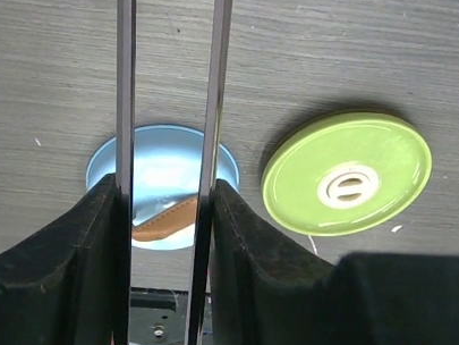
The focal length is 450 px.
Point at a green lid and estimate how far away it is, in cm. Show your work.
Pixel: (350, 171)
Edges: (264, 201), (427, 146)
Apparent size = √((427 - 264)² + (201 - 146)²) = 172 px
Physical size ≈ 11.2 cm
Distance from the camera = focal length × physical size / apparent size = 450 × 11.2 / 172 = 29.3 cm
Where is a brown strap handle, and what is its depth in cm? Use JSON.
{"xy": [179, 217], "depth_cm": 30.1}
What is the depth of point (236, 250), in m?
0.085
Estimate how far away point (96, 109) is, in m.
0.282
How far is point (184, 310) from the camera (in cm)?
43.8
